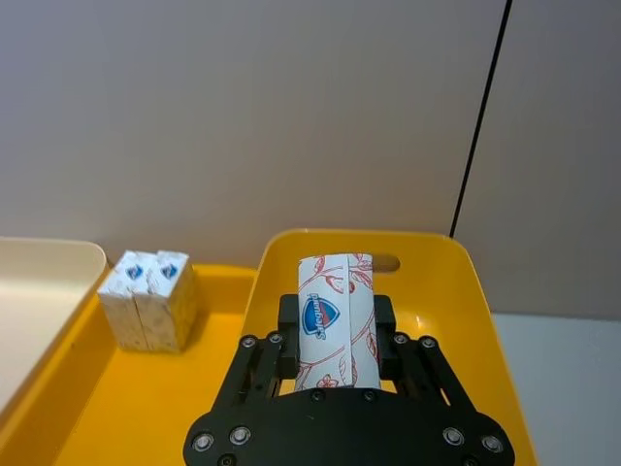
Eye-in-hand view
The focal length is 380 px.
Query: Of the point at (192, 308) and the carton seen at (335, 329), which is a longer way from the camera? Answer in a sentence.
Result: Ranking the point at (192, 308) and the carton seen at (335, 329) by depth, the farther comes out as the point at (192, 308).
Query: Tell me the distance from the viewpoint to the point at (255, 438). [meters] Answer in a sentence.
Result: The depth of the point at (255, 438) is 0.11 m.
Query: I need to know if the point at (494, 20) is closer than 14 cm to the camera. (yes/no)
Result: no
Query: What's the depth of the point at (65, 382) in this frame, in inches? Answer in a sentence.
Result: The camera sees the point at (65, 382) at a depth of 14 in.
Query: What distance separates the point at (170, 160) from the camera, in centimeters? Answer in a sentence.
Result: The distance between the lens and the point at (170, 160) is 38 cm.
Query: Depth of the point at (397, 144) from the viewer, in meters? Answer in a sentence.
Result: The point at (397, 144) has a depth from the camera of 0.34 m.
